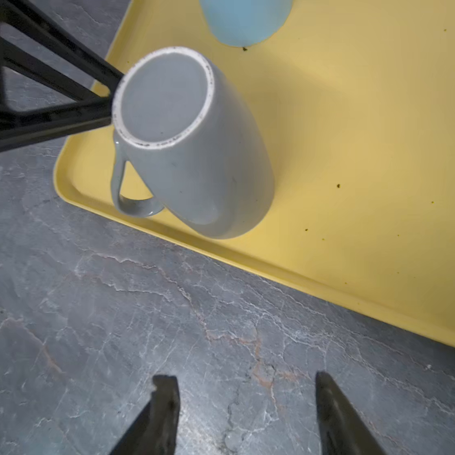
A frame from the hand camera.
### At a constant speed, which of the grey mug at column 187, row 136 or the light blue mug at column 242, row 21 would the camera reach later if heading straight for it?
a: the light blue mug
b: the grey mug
a

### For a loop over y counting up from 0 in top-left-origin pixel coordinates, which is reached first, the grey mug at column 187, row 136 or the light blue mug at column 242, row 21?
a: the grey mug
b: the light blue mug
b

